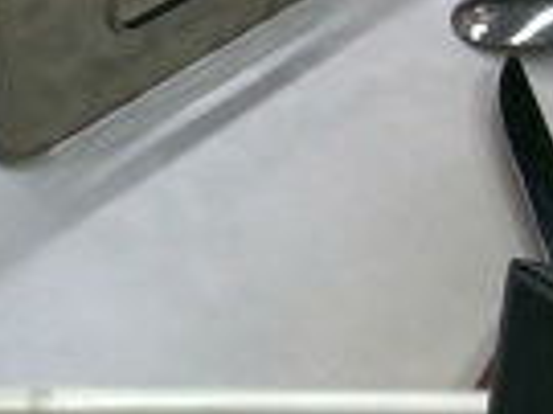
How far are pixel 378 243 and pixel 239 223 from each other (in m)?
0.04

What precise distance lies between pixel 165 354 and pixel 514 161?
0.13 metres

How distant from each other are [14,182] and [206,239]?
0.182 feet

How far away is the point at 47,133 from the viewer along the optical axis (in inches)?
9.47

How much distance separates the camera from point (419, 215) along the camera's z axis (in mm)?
260

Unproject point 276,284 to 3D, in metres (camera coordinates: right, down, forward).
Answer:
(-0.001, 0.020, 0.233)

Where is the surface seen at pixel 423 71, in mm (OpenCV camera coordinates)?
(46, -44, 304)

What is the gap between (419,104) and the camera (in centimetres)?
29.2

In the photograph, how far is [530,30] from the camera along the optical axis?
1.053ft

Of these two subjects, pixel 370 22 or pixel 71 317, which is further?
pixel 370 22

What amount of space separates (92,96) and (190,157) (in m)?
0.03

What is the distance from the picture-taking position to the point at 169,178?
25.1 centimetres

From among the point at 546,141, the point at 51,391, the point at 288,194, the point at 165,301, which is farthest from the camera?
the point at 546,141

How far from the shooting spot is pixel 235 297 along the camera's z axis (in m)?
0.23

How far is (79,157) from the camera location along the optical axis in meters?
0.25

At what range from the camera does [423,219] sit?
0.26 m

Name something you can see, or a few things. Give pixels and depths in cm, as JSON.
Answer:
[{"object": "spoon", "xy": [546, 18], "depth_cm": 32.3}]

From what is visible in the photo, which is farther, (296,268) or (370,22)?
(370,22)
